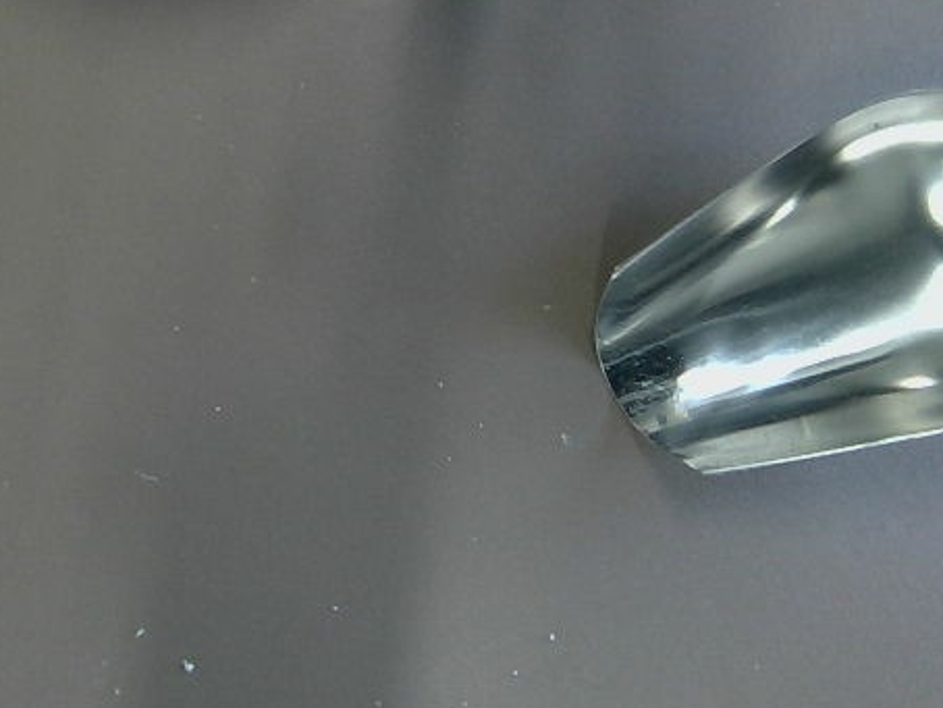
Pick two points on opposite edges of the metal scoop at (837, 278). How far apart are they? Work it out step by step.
True size ≈ 9.4 cm
Opposite edges: (810, 137), (870, 447)
Size in the image = √((870 − 810)² + (447 − 137)²) = 316 px
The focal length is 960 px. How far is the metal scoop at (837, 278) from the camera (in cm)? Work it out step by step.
Depth = focal length × true size ÷ size in the image = 960 × 9.4 ÷ 316 = 28.6 cm
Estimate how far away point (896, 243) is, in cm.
28.3
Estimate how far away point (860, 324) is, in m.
0.285
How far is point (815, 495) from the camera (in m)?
0.309
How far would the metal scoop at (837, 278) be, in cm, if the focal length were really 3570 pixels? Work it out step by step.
Depth = focal length × true size ÷ size in the image = 3570 × 9.4 ÷ 316 = 106.2 cm
